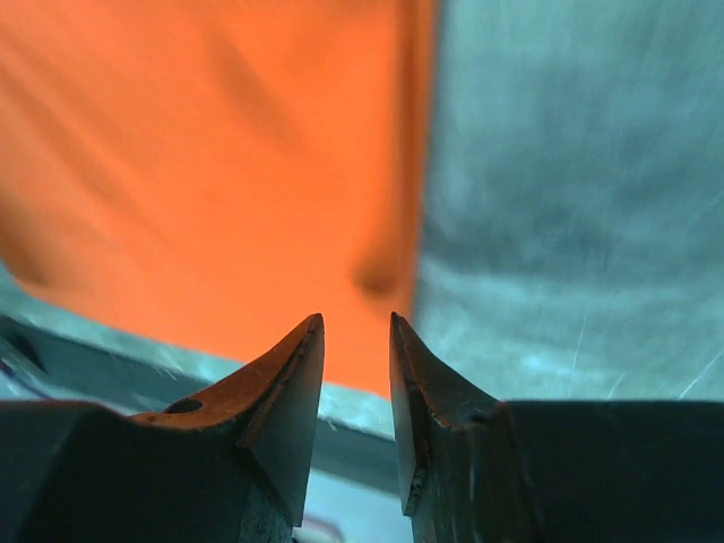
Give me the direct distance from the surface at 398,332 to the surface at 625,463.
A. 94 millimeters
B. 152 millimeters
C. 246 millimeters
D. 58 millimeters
A.
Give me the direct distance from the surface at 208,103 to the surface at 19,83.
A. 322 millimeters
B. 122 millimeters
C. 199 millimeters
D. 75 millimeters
D.
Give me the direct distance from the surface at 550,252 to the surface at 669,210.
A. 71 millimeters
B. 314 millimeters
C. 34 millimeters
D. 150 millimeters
C.
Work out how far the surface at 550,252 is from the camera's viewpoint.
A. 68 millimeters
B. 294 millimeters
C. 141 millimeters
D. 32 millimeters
C.
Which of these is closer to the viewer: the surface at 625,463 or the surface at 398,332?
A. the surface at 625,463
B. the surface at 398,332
A.
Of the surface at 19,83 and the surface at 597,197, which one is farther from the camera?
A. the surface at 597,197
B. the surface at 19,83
B.
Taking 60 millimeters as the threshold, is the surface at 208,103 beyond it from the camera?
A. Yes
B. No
A.
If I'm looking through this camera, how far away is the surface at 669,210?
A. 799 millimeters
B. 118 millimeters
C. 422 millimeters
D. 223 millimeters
B.
